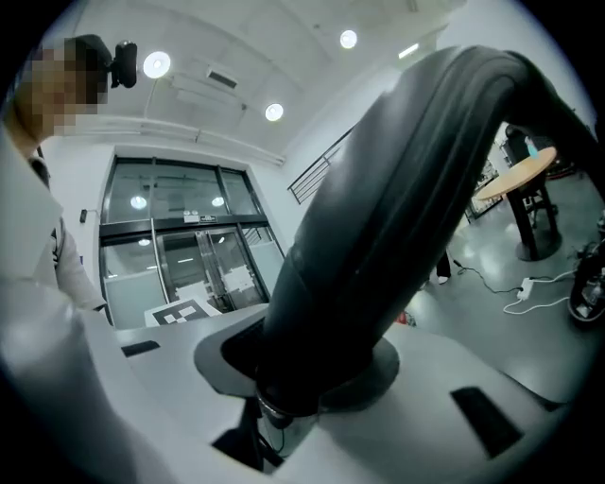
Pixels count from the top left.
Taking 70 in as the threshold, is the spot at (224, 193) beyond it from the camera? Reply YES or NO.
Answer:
YES
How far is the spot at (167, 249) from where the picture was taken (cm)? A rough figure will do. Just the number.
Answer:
183
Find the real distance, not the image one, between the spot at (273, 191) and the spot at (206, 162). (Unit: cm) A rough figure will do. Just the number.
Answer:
206
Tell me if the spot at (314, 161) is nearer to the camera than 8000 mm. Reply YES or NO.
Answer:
YES
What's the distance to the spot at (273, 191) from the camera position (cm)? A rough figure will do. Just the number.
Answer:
420
